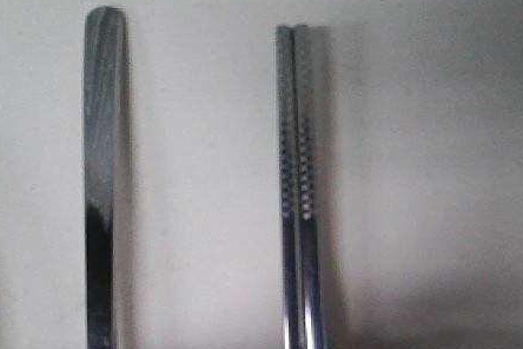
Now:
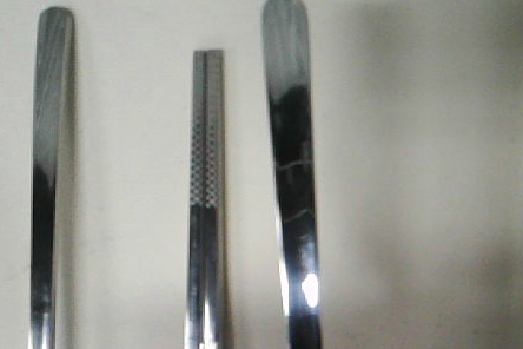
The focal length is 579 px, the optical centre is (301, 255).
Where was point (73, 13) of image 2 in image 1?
[124, 13]
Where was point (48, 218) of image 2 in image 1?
[104, 248]
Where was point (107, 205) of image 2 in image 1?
[172, 229]
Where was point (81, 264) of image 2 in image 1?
[144, 300]
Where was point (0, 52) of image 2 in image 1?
[40, 62]
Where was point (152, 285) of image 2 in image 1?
[229, 320]
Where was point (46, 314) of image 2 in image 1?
out of view
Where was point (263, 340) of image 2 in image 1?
out of view
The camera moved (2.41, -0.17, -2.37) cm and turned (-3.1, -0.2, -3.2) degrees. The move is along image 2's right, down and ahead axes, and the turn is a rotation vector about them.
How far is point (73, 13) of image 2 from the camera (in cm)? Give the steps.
Match in image 1: (124, 13)
Lens distortion: small
With the camera's turn undone = (124, 13) rotated by (3.1, 0.2, 3.2) degrees = (137, -34)
Parallax in x = 137 - 73 = 64 px
Pixels from centre = 137 - 301 = -164 px
Depth = (focal length * move right - pixels from centre * move ahead) / parallax = (579 * 2.41 - (-164) * (-2.37)) / 64 = (1395.39 - 388.68) / 64 = 1006.71 / 64 = 15.7 cm
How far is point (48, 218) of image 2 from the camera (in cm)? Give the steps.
Match in image 1: (104, 248)
Lens distortion: small
With the camera's turn undone = (104, 248) rotated by (3.1, 0.2, 3.2) degrees = (107, 206)
Parallax in x = 107 - 48 = 59 px
Pixels from centre = 107 - 301 = -194 px
Depth = (focal length * move right - pixels from centre * move ahead) / parallax = (579 * 2.41 - (-194) * (-2.37)) / 59 = (1395.39 - 459.78) / 59 = 935.61 / 59 = 15.9 cm
